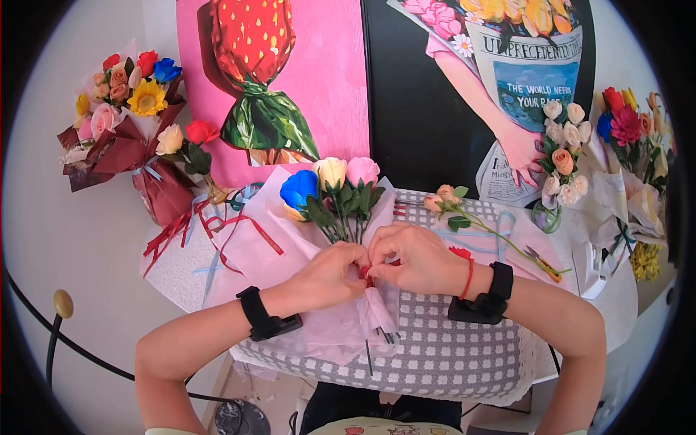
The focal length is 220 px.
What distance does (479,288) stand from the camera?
0.577 feet

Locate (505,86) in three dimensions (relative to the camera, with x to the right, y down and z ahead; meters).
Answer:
(0.269, -0.210, 0.251)

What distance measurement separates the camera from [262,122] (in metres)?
0.402

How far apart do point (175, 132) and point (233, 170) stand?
19.0 cm

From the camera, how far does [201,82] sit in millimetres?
356

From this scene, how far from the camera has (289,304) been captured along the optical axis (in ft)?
0.672

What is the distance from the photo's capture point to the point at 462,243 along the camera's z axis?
33.7 centimetres

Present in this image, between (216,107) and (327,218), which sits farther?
(216,107)

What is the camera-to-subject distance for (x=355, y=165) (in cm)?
36.7

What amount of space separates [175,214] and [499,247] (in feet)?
2.276

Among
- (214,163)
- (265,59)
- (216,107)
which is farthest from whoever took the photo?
(214,163)

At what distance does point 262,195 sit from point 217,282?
0.653 ft

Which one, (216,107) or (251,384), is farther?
(251,384)

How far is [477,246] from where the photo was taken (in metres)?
0.326

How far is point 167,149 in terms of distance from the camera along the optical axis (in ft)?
1.077

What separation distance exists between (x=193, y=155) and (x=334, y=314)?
427 millimetres

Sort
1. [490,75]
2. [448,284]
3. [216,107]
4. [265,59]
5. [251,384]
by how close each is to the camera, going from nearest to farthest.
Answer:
[448,284], [490,75], [265,59], [216,107], [251,384]

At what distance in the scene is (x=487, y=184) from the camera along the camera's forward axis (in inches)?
15.08

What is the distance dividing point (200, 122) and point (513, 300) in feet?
1.888

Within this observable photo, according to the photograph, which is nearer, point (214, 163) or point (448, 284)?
point (448, 284)

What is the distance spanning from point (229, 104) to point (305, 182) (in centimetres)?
26.6

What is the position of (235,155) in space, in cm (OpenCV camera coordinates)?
(-25.3, -13.3, 46.8)

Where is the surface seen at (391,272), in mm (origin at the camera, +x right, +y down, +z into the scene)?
(52, 65, 232)
